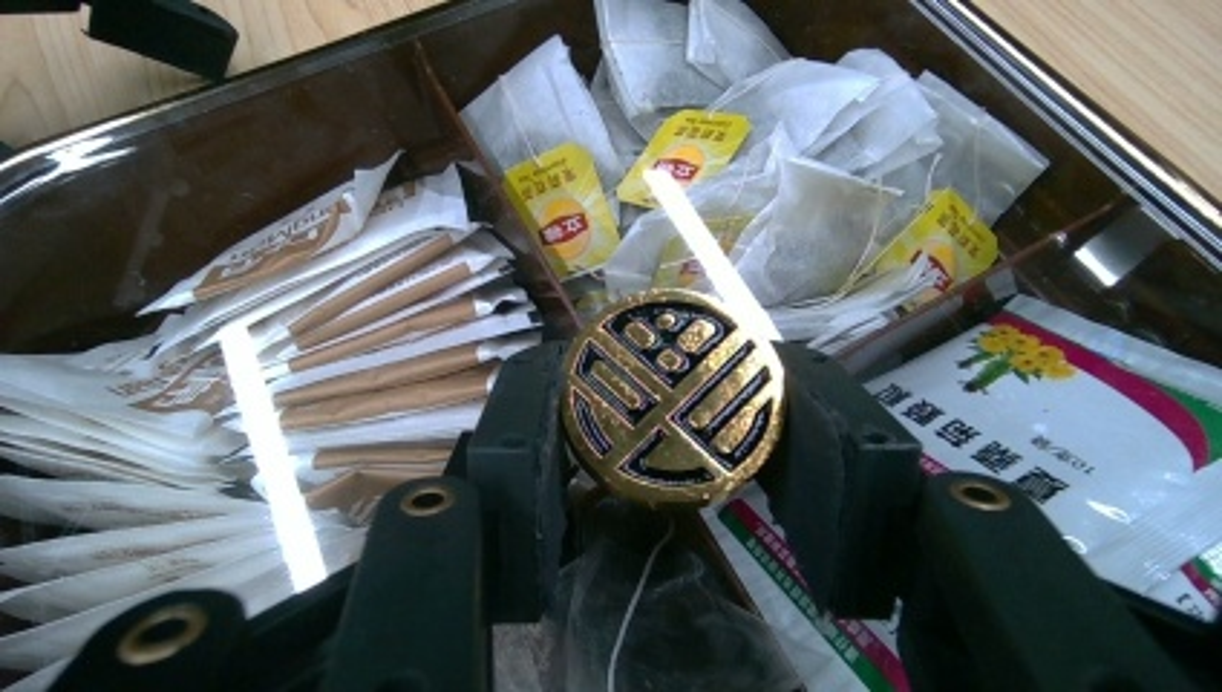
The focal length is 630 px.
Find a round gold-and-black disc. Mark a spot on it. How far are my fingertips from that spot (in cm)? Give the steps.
Where the fingertips would meet: pixel (659, 382), depth ≈ 11.2 cm
Round gold-and-black disc: pixel (670, 399), depth ≈ 8.9 cm
Ahead = object depth − fingertip depth = 8.9 − 11.2 = -2.3 cm
Right of the fingertips ≈ 0.0 cm
Down from the fingertips ≈ 0.1 cm
Straight-line distance = √(ahead² + right² + down²) = √((-2.3)² + 0.0² + 0.1²) = 2.3 cm
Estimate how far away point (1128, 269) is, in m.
0.146
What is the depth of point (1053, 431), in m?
0.126
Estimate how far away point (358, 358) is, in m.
0.136
